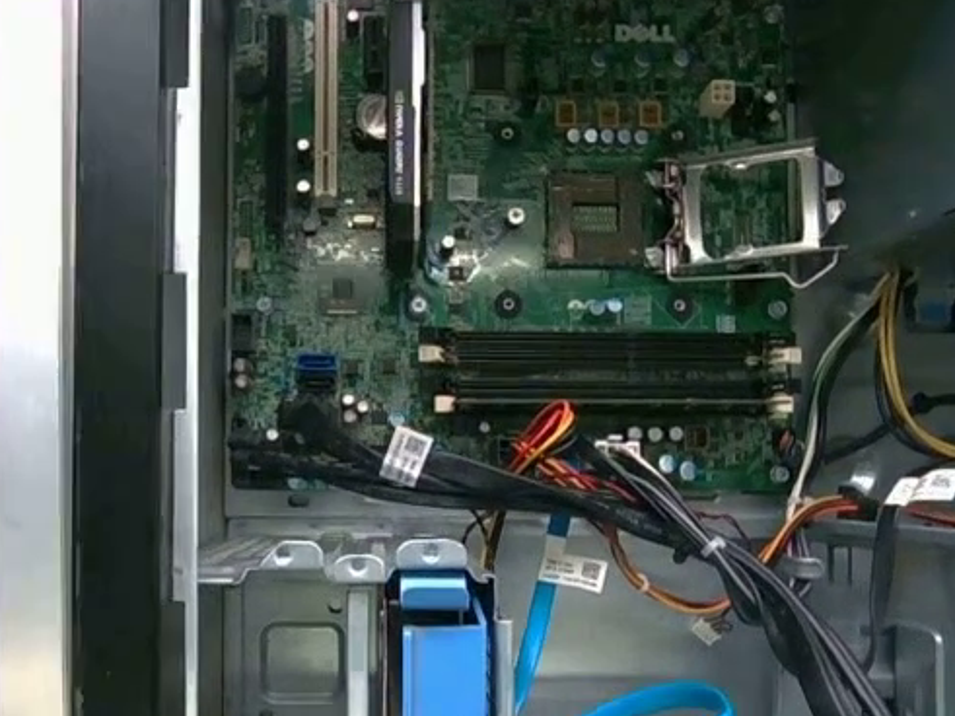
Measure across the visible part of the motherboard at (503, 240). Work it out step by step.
Actual size: about 24.0 cm
Endpoints: (230, 240), (804, 240)
Size in pixels = 804 - 230 = 574 px
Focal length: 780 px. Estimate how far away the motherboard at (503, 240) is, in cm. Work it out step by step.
Distance from the camera = focal length * actual size / size in pixels = 780 * 24.0 / 574 = 32.6 cm
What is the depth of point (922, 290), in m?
0.346
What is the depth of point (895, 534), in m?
0.260
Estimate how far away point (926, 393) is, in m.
0.347
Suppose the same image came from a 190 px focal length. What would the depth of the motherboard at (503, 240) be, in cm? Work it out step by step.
Distance from the camera = focal length * actual size / size in pixels = 190 * 24.0 / 574 = 7.9 cm
